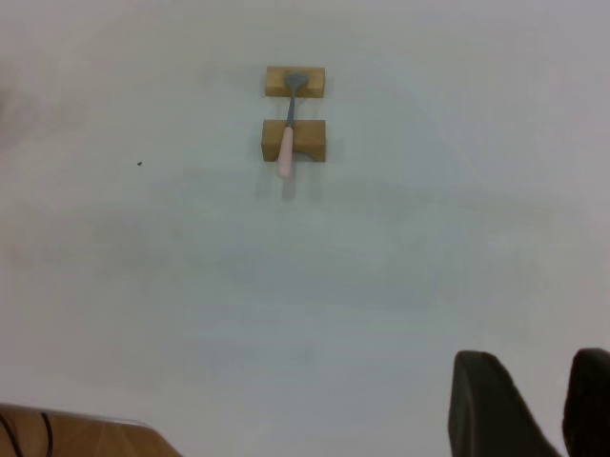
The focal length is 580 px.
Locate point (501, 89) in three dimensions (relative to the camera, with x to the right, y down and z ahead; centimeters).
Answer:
(21.0, -15.1, 60.8)

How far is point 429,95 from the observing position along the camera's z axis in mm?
605

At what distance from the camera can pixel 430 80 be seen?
61.5 cm

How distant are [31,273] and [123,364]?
0.12 m

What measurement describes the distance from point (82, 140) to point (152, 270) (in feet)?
0.55

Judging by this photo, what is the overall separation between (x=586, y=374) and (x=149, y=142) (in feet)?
1.71

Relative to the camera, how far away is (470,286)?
1.650 ft

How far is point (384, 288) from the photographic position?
503 mm

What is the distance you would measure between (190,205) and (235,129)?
98 millimetres

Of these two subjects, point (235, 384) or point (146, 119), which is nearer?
point (235, 384)

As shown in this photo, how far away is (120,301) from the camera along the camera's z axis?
0.50 m

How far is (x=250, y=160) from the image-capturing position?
56.9cm

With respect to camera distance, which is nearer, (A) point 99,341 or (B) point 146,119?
(A) point 99,341

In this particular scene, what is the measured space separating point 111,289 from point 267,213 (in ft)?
0.50

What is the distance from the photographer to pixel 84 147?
0.58m

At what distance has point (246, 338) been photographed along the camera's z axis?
1.587ft

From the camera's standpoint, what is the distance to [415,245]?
523 millimetres

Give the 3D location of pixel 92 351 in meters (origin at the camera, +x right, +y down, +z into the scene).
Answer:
(-0.170, 0.098, 0.481)

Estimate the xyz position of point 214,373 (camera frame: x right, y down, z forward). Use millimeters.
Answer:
(-69, 114, 470)

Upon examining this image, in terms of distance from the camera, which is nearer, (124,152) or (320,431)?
(320,431)

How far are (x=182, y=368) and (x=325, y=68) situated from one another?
0.35m
